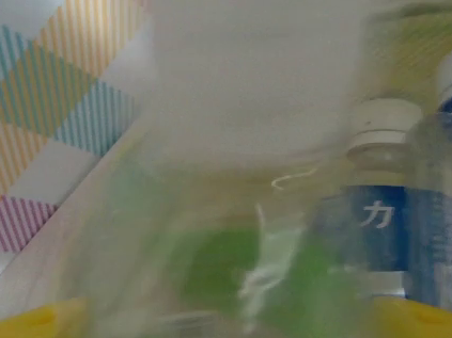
The blue-labelled bottle near (382, 224) sits 3 inches from the gripper's fingertips.
